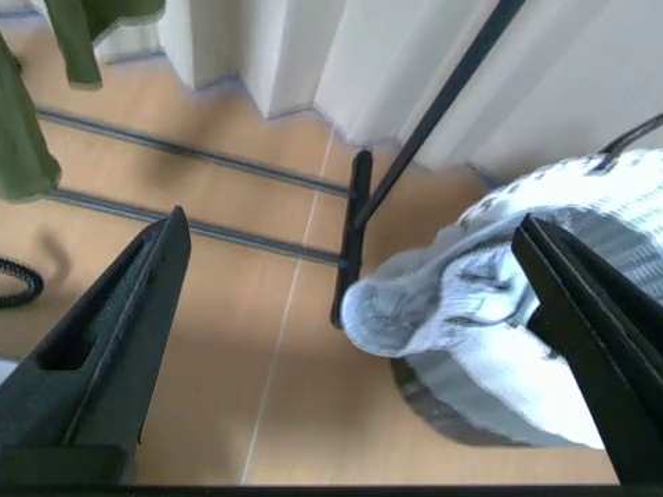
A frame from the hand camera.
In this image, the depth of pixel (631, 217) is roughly sixty-six centimetres.
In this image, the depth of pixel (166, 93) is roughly eighty-nine centimetres.
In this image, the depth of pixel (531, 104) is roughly eighty-eight centimetres.
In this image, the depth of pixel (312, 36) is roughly eighty-two centimetres.
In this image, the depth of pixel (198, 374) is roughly seventy-two centimetres.
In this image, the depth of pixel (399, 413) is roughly eighty centimetres.
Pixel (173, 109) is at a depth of eighty-eight centimetres.
